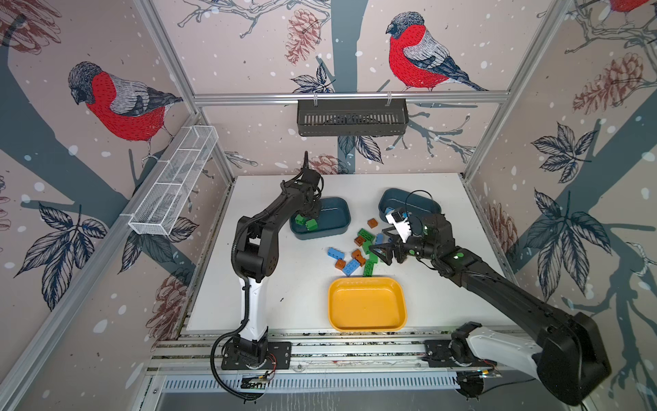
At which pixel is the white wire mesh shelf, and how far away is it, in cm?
(180, 170), 84.1 cm
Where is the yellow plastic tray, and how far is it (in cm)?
(356, 304), 84.5 cm
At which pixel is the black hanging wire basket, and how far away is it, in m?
(320, 117), 1.101 m
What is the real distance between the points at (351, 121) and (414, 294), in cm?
73.7
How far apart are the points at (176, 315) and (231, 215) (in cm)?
42.0
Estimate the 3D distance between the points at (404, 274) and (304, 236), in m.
0.418
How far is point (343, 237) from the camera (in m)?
1.016
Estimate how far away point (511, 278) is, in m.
0.956
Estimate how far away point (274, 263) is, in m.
0.602
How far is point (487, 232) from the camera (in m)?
1.057
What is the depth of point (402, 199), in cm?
113.7
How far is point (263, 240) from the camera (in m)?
0.556
